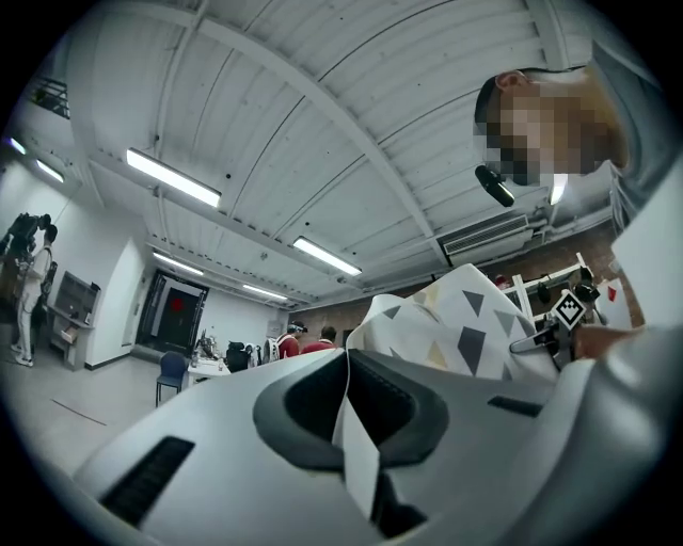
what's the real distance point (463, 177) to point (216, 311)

624.6 cm

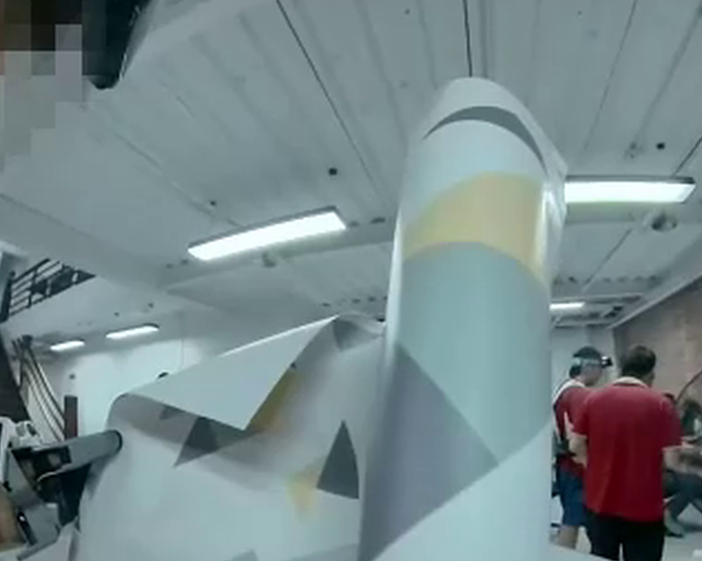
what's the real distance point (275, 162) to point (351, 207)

70.2 cm

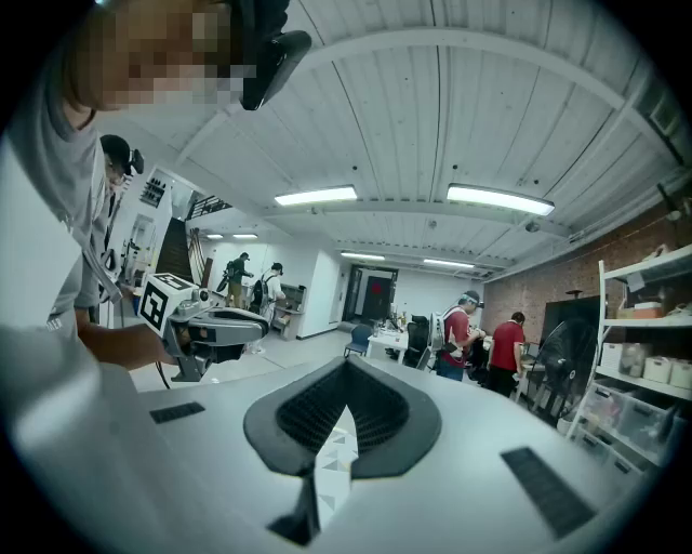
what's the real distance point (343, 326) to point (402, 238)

388.5 cm

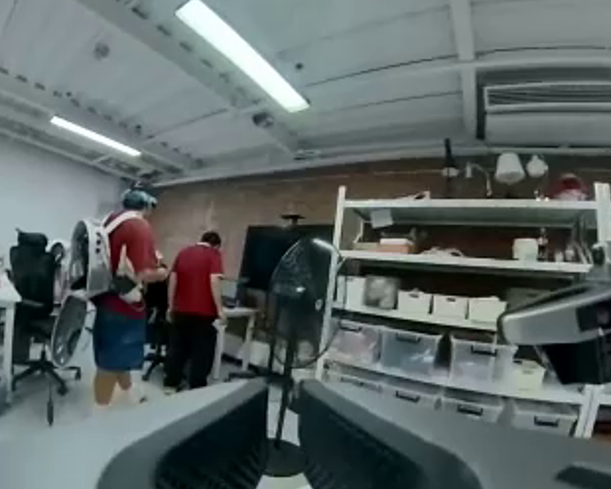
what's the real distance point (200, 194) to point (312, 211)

208.2 cm

